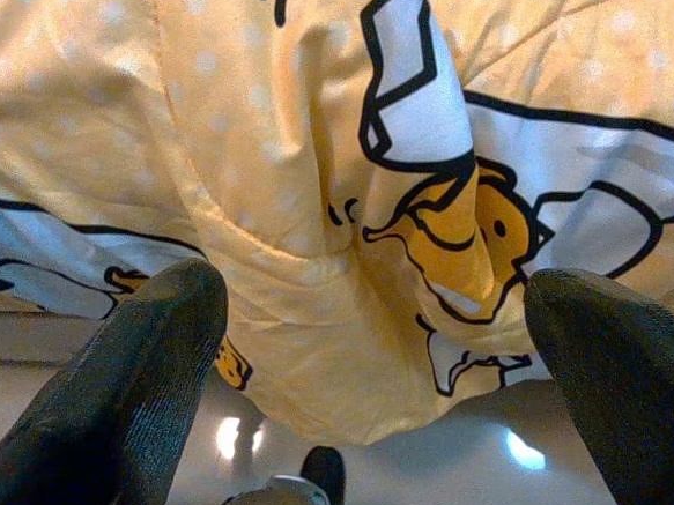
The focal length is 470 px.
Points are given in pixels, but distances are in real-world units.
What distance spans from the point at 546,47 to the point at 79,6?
0.22 metres

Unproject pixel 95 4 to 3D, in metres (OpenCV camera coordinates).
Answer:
(-0.112, -0.116, 0.217)

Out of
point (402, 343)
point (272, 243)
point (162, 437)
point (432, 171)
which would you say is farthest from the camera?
point (402, 343)

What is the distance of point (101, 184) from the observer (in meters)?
0.26

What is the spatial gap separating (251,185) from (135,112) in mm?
73

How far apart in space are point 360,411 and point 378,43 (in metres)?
0.27

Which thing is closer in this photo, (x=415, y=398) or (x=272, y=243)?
(x=272, y=243)

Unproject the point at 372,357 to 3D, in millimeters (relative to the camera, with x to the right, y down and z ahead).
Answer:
(25, 72, 324)

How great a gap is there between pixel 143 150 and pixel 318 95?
104mm

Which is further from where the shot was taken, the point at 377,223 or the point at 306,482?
the point at 306,482

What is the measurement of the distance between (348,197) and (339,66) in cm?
6.3

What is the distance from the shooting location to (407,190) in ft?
0.70

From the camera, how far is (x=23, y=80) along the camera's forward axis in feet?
0.77

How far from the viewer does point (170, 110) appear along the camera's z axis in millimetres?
222

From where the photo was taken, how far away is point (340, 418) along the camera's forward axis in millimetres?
358

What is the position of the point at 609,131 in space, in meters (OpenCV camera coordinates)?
(0.130, -0.058, 0.219)

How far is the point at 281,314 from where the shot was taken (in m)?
0.26

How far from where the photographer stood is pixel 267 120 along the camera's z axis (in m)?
0.20

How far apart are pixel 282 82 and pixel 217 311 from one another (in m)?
0.13

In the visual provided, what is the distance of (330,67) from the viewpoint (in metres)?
0.19

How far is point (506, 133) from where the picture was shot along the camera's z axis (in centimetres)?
22.5

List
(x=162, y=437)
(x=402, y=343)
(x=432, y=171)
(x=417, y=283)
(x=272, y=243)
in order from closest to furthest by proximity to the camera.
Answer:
(x=162, y=437) < (x=432, y=171) < (x=272, y=243) < (x=417, y=283) < (x=402, y=343)

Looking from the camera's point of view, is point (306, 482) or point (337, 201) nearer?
point (337, 201)
